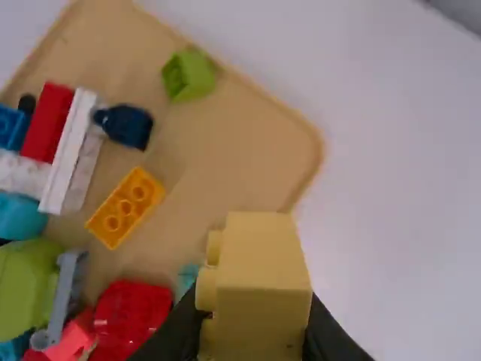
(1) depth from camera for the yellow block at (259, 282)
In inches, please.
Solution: 2.5 inches
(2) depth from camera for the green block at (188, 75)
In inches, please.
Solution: 9.2 inches
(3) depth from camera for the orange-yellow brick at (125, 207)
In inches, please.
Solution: 9.3 inches
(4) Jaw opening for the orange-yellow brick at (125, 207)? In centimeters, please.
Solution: 3.2 centimeters
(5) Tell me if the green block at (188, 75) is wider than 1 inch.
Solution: yes
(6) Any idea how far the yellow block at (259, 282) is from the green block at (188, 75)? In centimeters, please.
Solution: 20.8 centimeters
